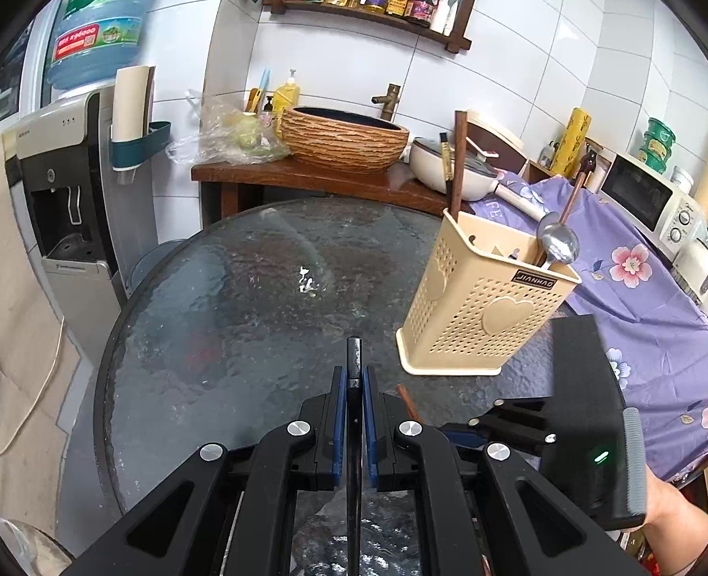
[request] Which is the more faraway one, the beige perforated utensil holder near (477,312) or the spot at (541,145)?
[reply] spot at (541,145)
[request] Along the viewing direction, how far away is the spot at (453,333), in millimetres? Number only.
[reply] 246
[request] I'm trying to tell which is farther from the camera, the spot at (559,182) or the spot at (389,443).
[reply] spot at (559,182)
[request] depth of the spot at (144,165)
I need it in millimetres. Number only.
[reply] 581
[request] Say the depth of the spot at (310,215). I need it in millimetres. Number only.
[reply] 503
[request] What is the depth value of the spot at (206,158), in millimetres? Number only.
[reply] 613
